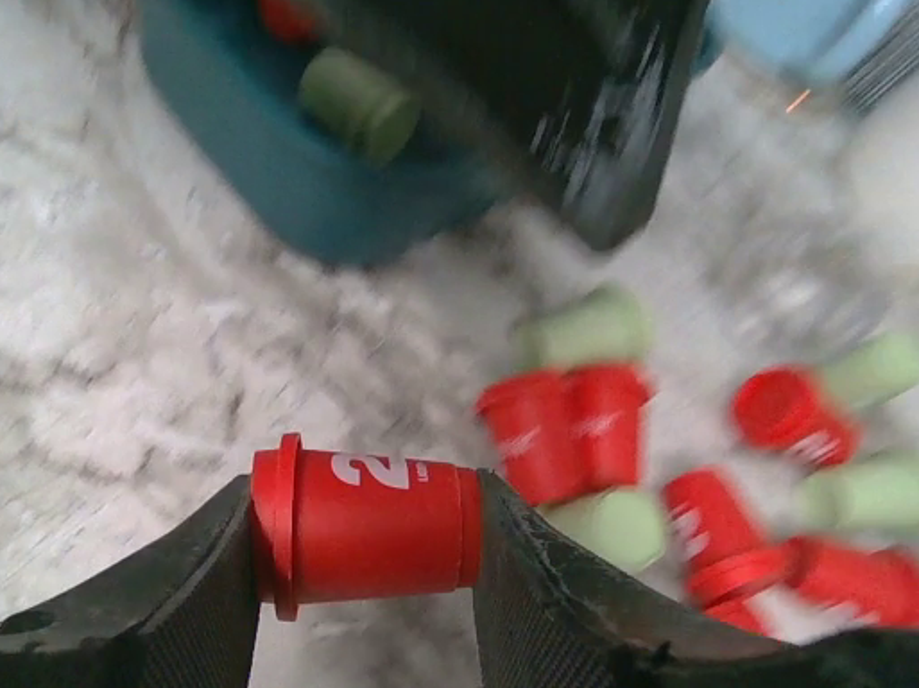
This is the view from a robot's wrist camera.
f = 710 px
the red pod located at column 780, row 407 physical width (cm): 2.9
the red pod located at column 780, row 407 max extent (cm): 4.7
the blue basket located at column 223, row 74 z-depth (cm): 20.8
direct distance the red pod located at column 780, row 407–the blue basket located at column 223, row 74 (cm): 23.8
